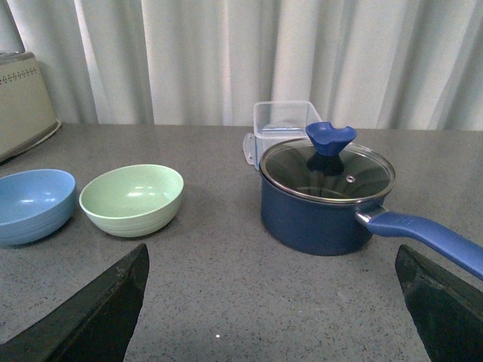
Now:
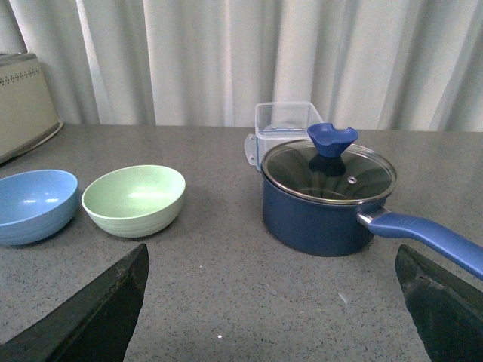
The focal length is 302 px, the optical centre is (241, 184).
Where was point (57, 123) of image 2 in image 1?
[55, 122]
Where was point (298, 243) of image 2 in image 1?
[296, 242]
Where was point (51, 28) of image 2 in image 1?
[49, 27]
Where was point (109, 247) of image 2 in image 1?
[107, 247]
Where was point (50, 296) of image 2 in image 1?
[47, 295]
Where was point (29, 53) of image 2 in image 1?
[26, 52]
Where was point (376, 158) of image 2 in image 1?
[375, 157]
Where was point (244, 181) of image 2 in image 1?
[242, 180]
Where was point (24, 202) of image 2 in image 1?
[22, 202]
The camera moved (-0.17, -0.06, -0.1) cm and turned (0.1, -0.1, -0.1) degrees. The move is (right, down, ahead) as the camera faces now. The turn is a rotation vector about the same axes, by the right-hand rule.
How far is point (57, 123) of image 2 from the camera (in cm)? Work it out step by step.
In image 1: (55, 122)
Lens distortion: small
With the camera's turn undone = (55, 122) rotated by (-0.1, 0.1, 0.1) degrees = (56, 122)
Disparity in x = 56 - 57 = -1 px, too small to triangulate
Estimated depth ≈ 72.2 cm
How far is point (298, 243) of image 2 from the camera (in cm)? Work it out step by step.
In image 1: (296, 242)
Lens distortion: small
With the camera's turn undone = (296, 242) rotated by (-0.1, 0.1, 0.1) degrees = (296, 243)
Disparity in x = 296 - 298 = -2 px, too small to triangulate
Estimated depth ≈ 35.9 cm
